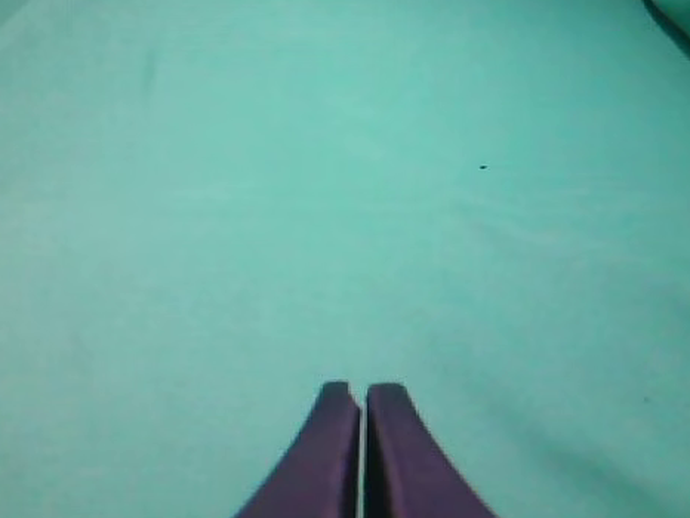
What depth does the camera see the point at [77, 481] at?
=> Roughly 26.8 centimetres from the viewpoint.
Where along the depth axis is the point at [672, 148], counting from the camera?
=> 40.8 centimetres, roughly.
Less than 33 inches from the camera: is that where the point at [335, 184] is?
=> yes
